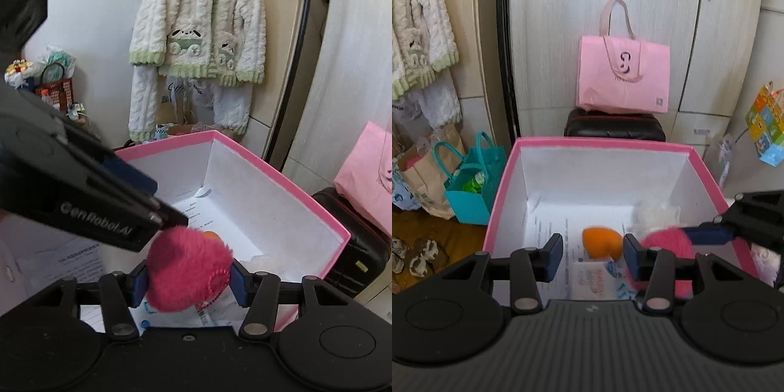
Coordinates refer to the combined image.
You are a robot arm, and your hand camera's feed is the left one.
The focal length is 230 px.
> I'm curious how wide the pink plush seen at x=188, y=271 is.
About 49 millimetres
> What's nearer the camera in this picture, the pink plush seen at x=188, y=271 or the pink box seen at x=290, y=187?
The pink plush
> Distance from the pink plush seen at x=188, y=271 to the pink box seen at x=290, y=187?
About 149 millimetres
